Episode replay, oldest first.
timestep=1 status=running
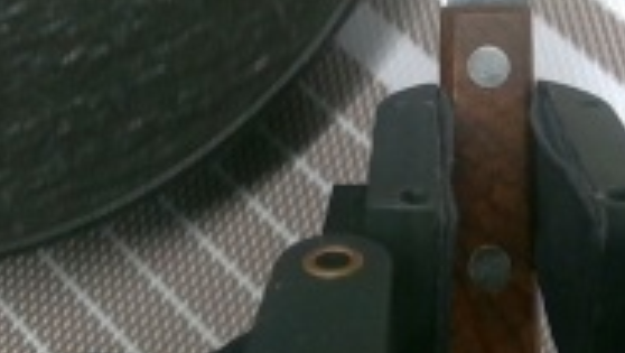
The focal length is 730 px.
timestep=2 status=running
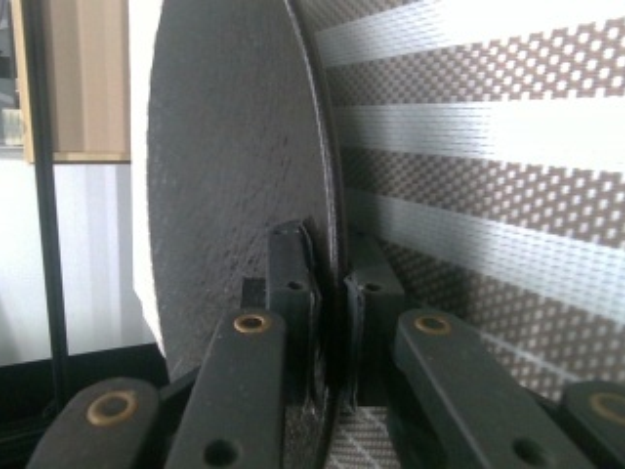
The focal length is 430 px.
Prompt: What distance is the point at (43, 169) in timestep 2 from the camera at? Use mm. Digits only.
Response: 966

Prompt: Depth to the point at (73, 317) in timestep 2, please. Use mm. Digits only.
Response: 1306

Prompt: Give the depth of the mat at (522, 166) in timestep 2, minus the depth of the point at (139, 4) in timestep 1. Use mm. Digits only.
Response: -77

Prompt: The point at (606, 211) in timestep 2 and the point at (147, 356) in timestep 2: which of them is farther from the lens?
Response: point at (147, 356) in timestep 2

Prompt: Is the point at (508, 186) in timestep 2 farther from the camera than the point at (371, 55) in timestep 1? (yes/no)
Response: no

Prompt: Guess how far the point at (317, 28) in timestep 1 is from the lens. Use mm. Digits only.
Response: 141

